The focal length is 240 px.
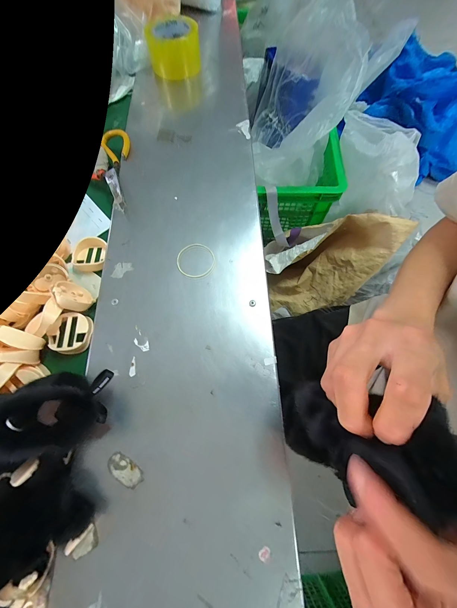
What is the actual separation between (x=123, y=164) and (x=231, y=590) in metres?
0.586

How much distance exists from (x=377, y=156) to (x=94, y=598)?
85.2 centimetres

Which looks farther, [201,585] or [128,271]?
[128,271]

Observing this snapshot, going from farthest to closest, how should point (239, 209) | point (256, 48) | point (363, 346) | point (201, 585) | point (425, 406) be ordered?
1. point (256, 48)
2. point (239, 209)
3. point (201, 585)
4. point (363, 346)
5. point (425, 406)

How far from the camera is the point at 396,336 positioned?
0.523ft

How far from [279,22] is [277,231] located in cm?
62.2

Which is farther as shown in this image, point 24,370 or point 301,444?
point 24,370

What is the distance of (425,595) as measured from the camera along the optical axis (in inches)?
4.27

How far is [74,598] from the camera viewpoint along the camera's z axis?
22.2cm

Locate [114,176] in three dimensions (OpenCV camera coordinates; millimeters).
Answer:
(-193, -216, 397)

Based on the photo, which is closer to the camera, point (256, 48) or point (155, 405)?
point (155, 405)

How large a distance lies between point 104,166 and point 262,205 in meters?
0.430

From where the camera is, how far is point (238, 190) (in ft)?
1.313

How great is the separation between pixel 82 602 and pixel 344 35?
3.451ft

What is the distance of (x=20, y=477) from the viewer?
0.223m

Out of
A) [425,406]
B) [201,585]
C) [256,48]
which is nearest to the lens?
[425,406]

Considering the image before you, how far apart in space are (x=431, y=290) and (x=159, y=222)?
369 millimetres

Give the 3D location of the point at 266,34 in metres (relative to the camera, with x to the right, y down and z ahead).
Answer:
(0.124, -0.876, 0.762)

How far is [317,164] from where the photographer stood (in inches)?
28.02

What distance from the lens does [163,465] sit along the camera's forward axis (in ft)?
0.850

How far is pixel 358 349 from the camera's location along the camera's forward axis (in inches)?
6.34

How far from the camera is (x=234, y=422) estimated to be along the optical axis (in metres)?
0.274

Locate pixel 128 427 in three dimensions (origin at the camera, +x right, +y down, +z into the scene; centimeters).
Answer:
(-11.7, 14.4, 27.3)
